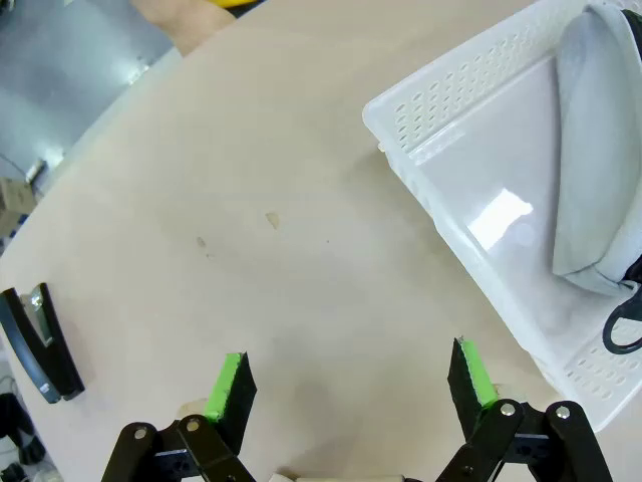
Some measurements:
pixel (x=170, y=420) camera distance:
25.9 cm.
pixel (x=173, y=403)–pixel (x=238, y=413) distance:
18.7 cm.
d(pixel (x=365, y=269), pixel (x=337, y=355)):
6.2 cm.
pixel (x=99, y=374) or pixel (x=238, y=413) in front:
Pixel (x=238, y=413).
